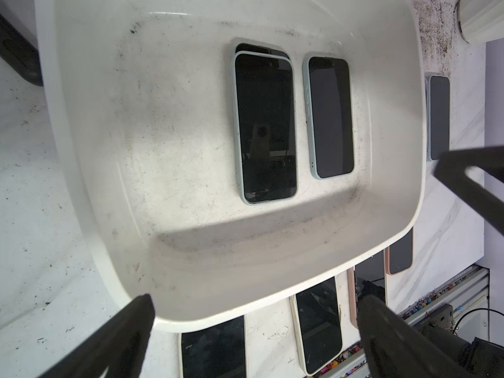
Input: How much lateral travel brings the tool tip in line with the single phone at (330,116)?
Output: 99 millimeters to the right
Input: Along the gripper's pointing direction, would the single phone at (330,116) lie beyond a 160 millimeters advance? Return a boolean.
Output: true
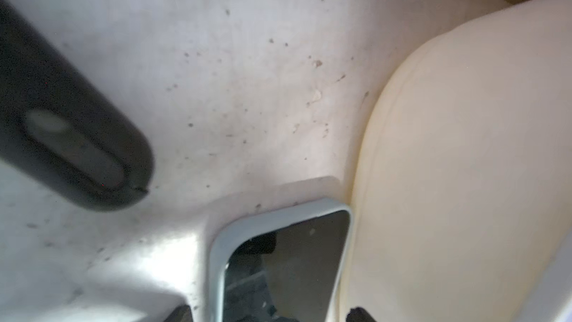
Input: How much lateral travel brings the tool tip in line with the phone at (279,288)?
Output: 3 millimeters to the right
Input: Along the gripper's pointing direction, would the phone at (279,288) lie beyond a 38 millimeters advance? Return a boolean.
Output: false
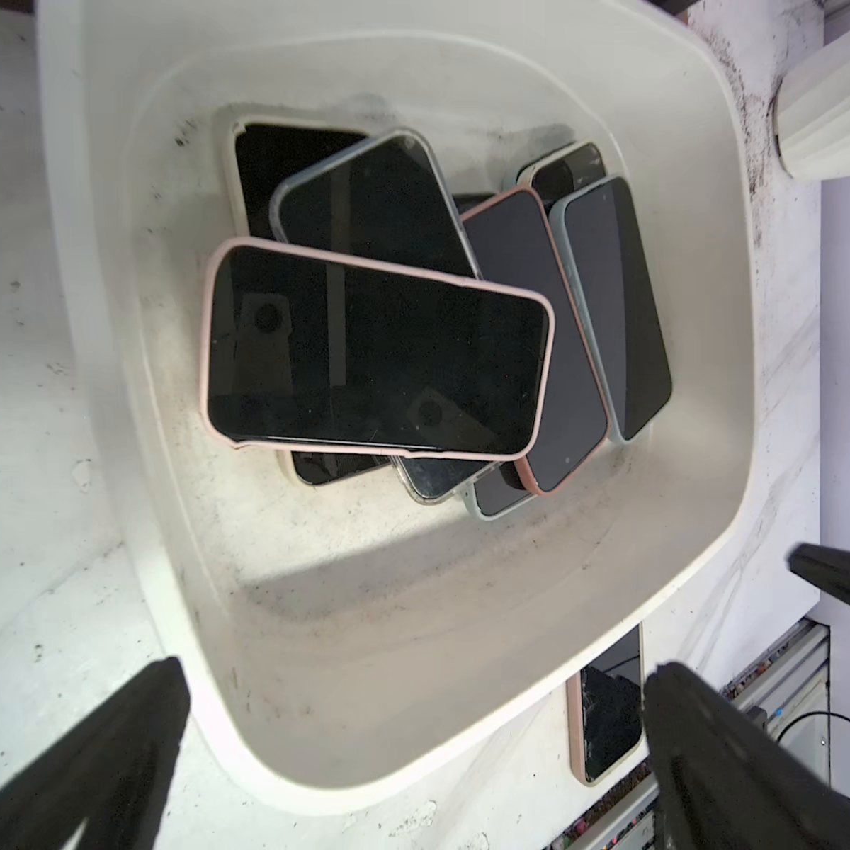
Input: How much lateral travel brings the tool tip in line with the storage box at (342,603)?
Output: 40 millimeters to the left
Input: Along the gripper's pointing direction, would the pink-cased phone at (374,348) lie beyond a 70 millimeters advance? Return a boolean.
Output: true
